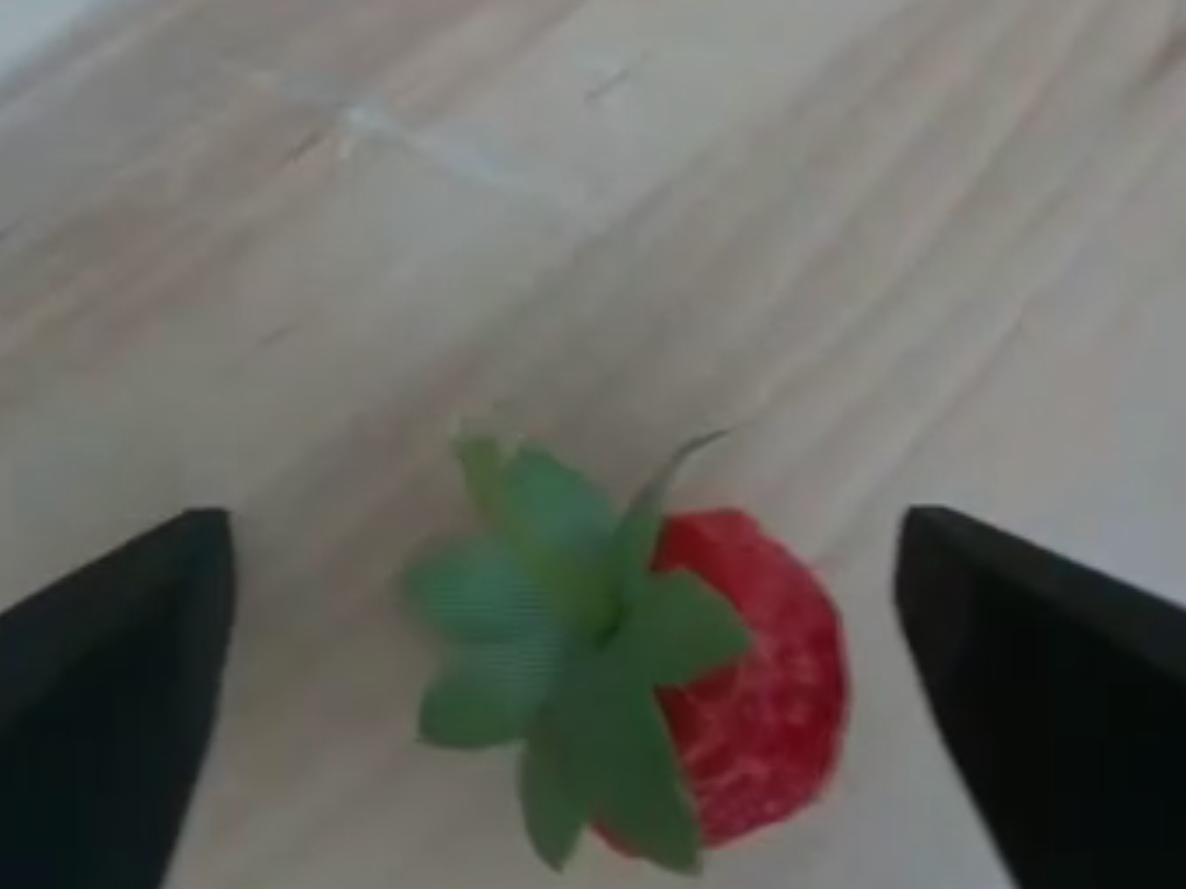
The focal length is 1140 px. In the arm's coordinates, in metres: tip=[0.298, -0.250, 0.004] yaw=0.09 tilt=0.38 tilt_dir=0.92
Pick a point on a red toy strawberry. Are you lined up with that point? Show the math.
Red toy strawberry: at (722, 719)
Going straight down, the gripper lands at: (576, 568)
Offset right in the image: about 0.009 m
Offset up in the image: about -0.011 m
Image right, in the arm's axes = (cos(yaw), sin(yaw)) = (cos(0.09), sin(0.09)) = (0.996, 0.090)
Image up, in the arm's axes = (-sin(yaw), cos(yaw)) = (-0.090, 0.996)
Move = offset right * image right + offset up * image up = 0.009 * (0.996, 0.090) + (-0.011) * (-0.090, 0.996) = (0.010, -0.010) m
New position = tip + move = (0.298, -0.250) + (0.010, -0.010) = (0.308, -0.260) m
Length of the move = sqrt(0.010^2 + (-0.010)^2) = 0.014 m
Lined up (within 0.02 m)? 0.014 < 0.02, so yes
